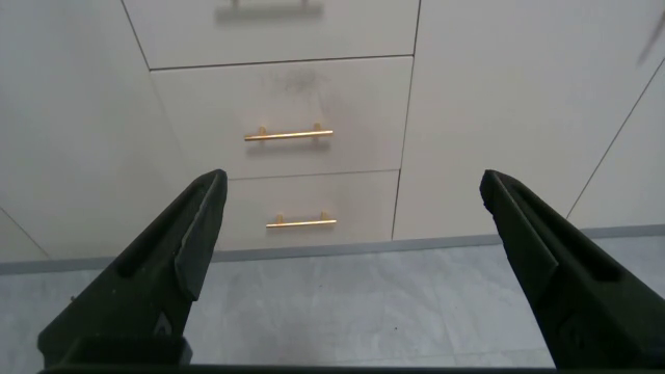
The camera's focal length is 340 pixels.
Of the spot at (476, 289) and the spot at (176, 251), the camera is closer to the spot at (176, 251).
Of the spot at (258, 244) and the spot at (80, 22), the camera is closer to the spot at (80, 22).
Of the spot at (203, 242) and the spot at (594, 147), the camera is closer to the spot at (203, 242).
